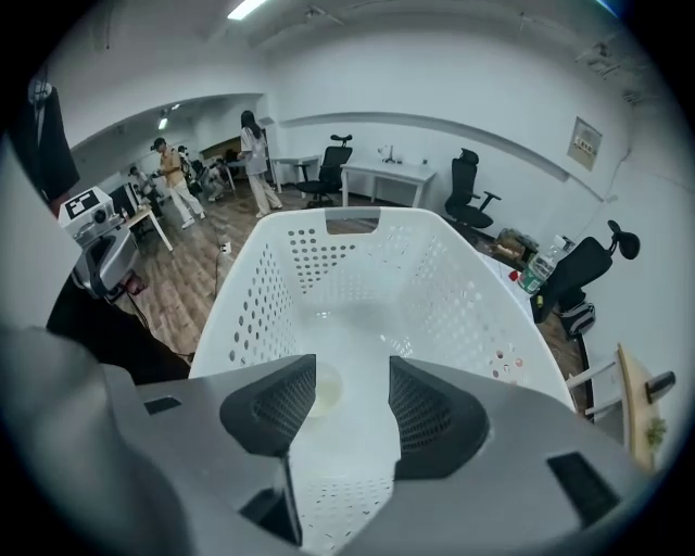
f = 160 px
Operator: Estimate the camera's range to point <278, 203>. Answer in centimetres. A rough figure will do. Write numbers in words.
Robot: Two hundred fifty centimetres
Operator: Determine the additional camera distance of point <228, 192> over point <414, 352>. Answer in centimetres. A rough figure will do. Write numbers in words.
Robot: Three hundred twenty-one centimetres
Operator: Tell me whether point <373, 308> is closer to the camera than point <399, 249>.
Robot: No
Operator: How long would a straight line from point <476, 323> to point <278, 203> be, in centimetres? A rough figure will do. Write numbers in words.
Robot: Two hundred ninety-nine centimetres
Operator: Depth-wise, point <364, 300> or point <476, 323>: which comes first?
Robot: Point <476, 323>
